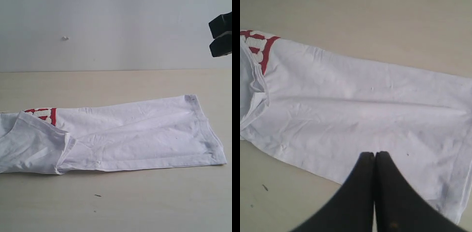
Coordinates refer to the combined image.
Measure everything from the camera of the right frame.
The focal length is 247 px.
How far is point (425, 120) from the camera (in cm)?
40.5
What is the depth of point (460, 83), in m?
0.422
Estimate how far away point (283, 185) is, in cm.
39.8
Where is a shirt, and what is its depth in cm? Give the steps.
Pixel: (364, 111)
Endpoints: (324, 177), (354, 58)
Span in the image = √((354 − 324)² + (177 − 58)²) = 123 px
Physical span ≈ 21.8 cm
Distance from the camera = focal length × physical span / span in the image = 247 × 21.8 / 123 = 43.8 cm
